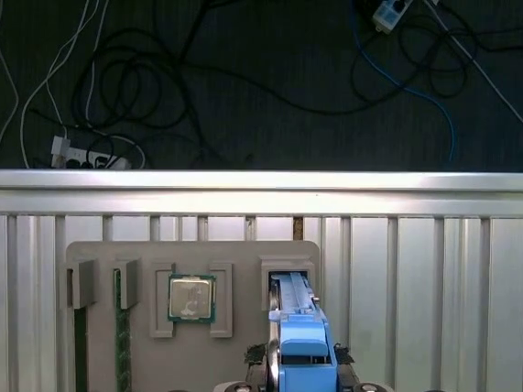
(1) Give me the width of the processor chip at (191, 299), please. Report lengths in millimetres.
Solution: Approx. 35mm.
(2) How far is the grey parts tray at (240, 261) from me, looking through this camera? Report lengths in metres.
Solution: Approx. 0.293m.
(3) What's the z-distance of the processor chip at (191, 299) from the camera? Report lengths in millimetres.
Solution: Approx. 281mm.
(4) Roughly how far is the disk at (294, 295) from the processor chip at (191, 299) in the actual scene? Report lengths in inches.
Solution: Approx. 4.7in.
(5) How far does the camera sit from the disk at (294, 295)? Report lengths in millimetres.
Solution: Approx. 190mm.
